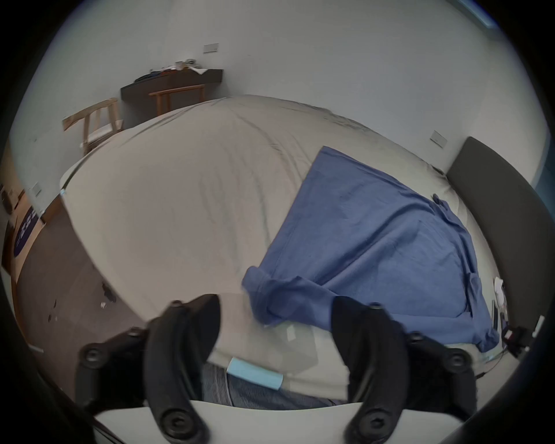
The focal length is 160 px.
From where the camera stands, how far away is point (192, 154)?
0.329 meters

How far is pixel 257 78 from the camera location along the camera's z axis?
1062 mm

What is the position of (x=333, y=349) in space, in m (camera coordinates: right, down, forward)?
(0.058, 0.134, 0.134)

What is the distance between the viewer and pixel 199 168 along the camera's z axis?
0.293m

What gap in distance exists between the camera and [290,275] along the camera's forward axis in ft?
0.599

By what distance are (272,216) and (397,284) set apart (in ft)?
0.715

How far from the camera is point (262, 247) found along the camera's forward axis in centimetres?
20.5

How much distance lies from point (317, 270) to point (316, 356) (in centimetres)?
9.9

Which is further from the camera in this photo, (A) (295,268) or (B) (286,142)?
(B) (286,142)

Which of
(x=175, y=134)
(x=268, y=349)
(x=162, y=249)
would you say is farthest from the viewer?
(x=175, y=134)

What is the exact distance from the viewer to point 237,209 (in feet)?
0.783

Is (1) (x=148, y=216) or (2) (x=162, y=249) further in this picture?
(1) (x=148, y=216)

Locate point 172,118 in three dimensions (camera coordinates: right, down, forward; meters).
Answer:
(-0.453, -0.446, 0.518)

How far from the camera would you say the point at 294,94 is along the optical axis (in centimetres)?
109.2

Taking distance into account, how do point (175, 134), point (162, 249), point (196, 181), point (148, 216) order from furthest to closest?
point (175, 134) > point (196, 181) > point (148, 216) > point (162, 249)

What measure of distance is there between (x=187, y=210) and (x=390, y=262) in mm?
319

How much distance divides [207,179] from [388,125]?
1428 millimetres

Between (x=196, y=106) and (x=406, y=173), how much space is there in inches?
43.05

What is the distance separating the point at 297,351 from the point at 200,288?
0.120 m

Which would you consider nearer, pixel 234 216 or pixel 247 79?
pixel 234 216

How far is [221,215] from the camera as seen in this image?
0.741 ft

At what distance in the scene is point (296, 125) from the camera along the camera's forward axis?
1.968 feet

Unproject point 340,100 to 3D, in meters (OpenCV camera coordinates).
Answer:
(0.497, -0.971, 1.005)
